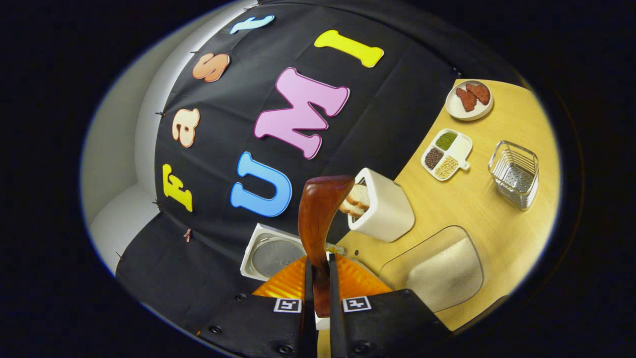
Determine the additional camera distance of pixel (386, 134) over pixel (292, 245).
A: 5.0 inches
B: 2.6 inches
A
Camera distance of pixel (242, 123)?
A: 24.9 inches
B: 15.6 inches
A
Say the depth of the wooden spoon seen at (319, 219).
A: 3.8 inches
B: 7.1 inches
A
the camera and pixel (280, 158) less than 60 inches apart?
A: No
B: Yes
B
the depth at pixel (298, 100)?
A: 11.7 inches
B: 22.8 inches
B
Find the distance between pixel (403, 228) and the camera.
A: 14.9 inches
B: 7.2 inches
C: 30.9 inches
A
